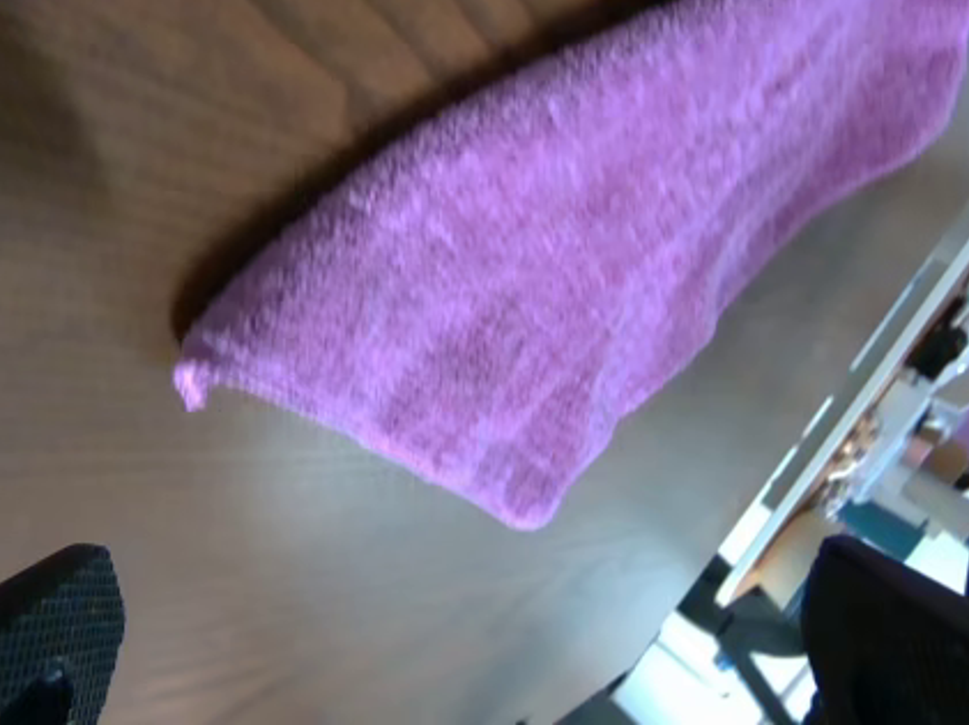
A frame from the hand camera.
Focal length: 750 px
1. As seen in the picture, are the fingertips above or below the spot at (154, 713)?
above
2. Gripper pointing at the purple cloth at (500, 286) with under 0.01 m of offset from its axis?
no
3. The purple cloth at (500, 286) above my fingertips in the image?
yes
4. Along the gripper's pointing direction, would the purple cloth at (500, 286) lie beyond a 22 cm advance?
no
